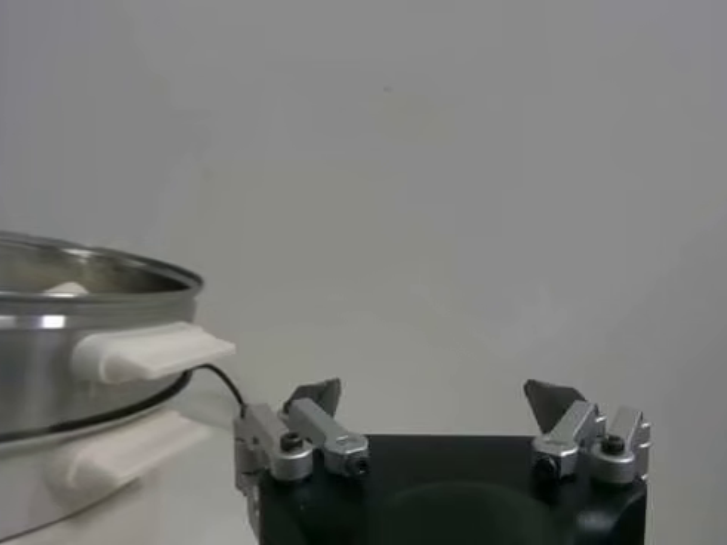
Point (178, 486) is how far from the camera, in inches? Number only.
Answer:
20.0
Tell me if point (200, 193) is nearer to the camera than 20 inches.
Answer:
Nope.
Tell me which of point (314, 225) and point (655, 328) sits nearer to the lens.
Answer:
point (655, 328)
